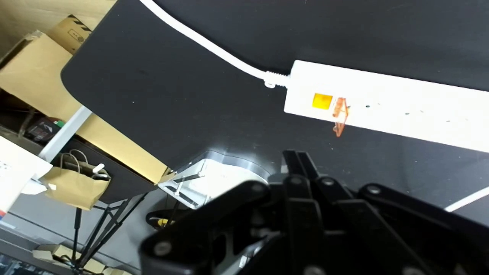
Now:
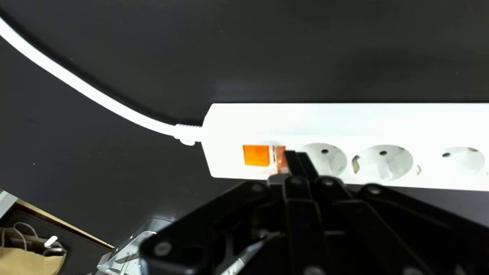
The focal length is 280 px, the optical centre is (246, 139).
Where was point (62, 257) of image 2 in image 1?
[107, 182]
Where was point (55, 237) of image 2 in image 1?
[103, 165]
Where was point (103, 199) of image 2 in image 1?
[176, 133]
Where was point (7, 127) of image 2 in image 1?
[122, 75]
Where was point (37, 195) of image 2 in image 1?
[127, 125]
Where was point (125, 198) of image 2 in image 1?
[193, 133]
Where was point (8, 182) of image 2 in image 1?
[108, 113]
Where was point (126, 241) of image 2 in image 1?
[185, 166]
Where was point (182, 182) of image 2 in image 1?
[238, 125]
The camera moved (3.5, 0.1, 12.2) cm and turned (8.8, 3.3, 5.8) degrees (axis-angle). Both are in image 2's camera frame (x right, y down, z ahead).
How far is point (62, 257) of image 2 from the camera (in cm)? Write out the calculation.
In image 1: (107, 182)
Lens distortion: small
With the camera's turn undone = (107, 182) rotated by (-8.8, -3.3, -5.8) degrees = (88, 246)
Shift in x = 88 - 62 = 26 px
Pixels from centre = 88 - 246 = -158 px
Depth = (focal length * move right - pixels from centre * move ahead) / shift = (280 * 3.5 - (-158) * 12.2) / 26 = (980 - (-1927.6)) / 26 = 2907.6 / 26 = 111.8 cm
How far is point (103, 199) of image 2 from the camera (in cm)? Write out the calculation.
In image 1: (176, 133)
Lens distortion: small
With the camera's turn undone = (176, 133) rotated by (-8.8, -3.3, -5.8) degrees = (160, 185)
Shift in x = 160 - 103 = 57 px
Pixels from centre = 160 - 246 = -86 px
Depth = (focal length * move right - pixels from centre * move ahead) / shift = (280 * 3.5 - (-86) * 12.2) / 57 = (980 - (-1049.2)) / 57 = 2029.2 / 57 = 35.6 cm
